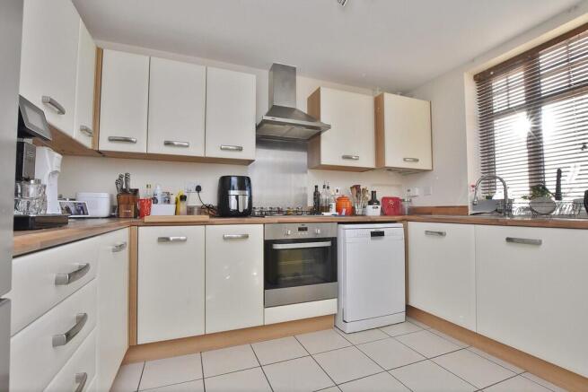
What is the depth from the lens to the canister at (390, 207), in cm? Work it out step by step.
Edges: (380, 206), (402, 206)
True span across the line of sight ~ 23.5 cm
Span in pixels = 402 - 380 = 22 px
Focal length ~ 240 px
Distance from the camera = focal length * true span / span in pixels = 240 * 23.5 / 22 = 256.4 cm
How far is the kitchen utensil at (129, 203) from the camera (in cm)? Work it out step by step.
Edges: (130, 189), (130, 218)
True span across the line of sight ~ 20.9 cm
Span in pixels = 218 - 189 = 29 px
Distance from the camera = focal length * true span / span in pixels = 240 * 20.9 / 29 = 173.0 cm
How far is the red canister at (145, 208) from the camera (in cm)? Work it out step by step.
Edges: (143, 197), (143, 218)
True span across the line of sight ~ 14.6 cm
Span in pixels = 218 - 197 = 21 px
Distance from the camera = focal length * true span / span in pixels = 240 * 14.6 / 21 = 166.9 cm
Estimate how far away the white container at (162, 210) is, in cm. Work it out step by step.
Edges: (150, 209), (175, 209)
True span across the line of sight ~ 18.2 cm
Span in pixels = 175 - 150 = 25 px
Distance from the camera = focal length * true span / span in pixels = 240 * 18.2 / 25 = 174.7 cm
